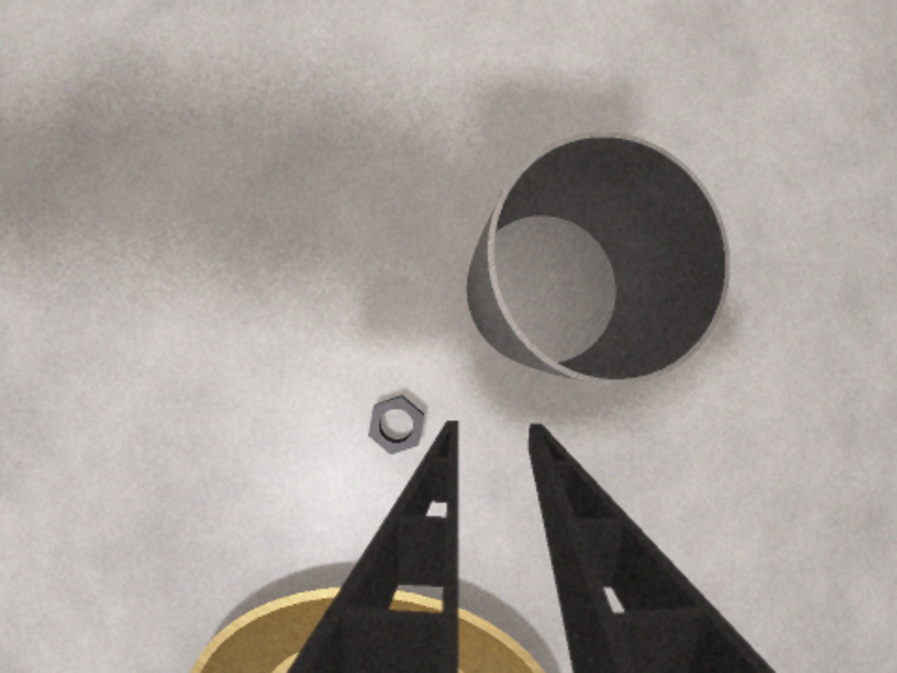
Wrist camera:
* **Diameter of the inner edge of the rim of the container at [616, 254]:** 6.1cm
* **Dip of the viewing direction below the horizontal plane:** 87 degrees
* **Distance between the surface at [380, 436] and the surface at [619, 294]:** 10.7cm
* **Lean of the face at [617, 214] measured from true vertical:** 1 degree
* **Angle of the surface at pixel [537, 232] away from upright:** 90 degrees
